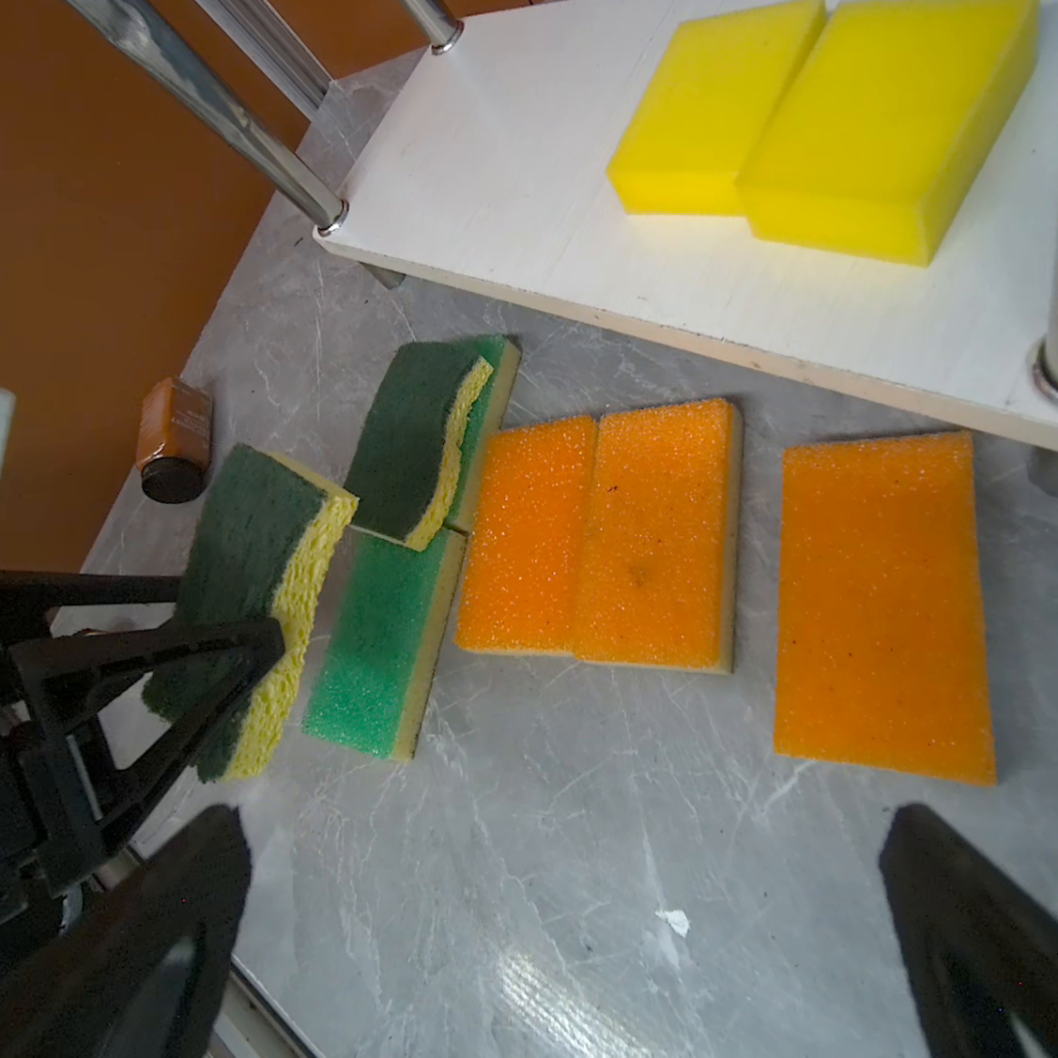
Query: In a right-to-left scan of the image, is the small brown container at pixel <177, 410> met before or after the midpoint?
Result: after
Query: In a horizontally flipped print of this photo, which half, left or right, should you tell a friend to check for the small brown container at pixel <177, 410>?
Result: right
